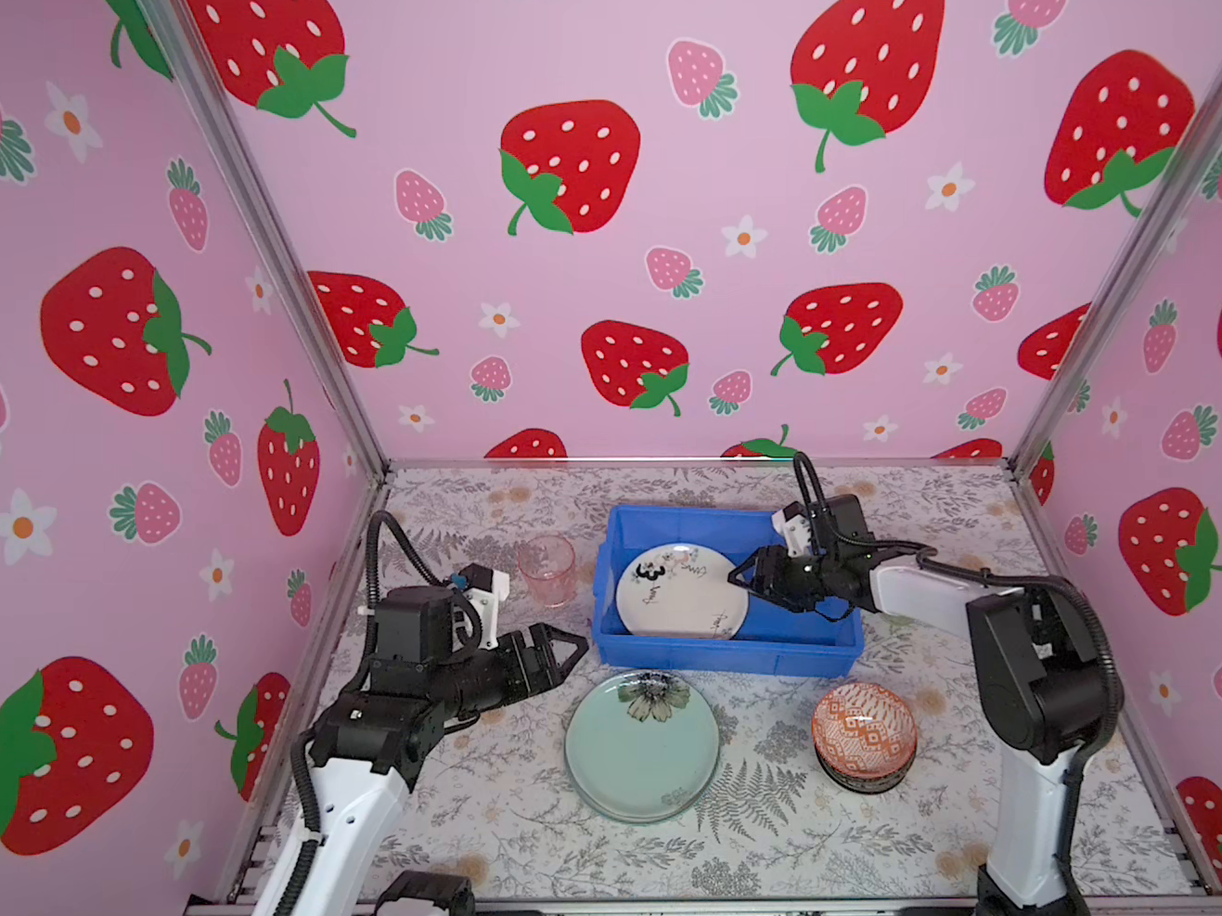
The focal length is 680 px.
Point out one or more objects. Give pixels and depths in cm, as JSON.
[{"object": "mint green flower plate", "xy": [640, 747], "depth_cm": 89.3}, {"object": "pink translucent cup", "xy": [549, 569], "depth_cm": 108.9}, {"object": "red patterned bowl", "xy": [866, 733], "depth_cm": 83.9}]
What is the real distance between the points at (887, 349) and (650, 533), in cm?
48.5
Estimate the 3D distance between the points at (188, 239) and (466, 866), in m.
0.81
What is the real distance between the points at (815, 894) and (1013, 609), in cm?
44.3
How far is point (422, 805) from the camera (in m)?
0.86
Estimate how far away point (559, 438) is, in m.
1.23
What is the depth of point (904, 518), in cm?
116.5
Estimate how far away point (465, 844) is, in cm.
83.2
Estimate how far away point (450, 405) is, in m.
1.19
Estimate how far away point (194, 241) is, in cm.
79.9
